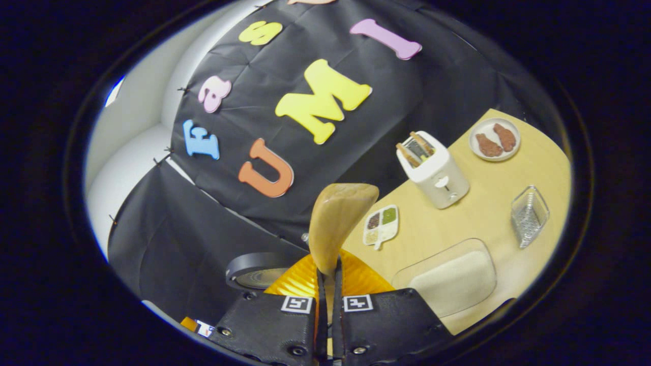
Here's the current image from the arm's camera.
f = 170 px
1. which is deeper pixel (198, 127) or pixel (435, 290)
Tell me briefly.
Probably pixel (198, 127).
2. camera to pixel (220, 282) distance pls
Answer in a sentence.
It's 84.1 cm away.
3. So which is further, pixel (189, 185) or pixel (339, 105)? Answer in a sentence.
That's pixel (189, 185).
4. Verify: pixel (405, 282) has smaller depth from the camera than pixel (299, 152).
yes
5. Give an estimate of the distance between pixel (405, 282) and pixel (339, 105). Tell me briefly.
Close to 73.2 cm.
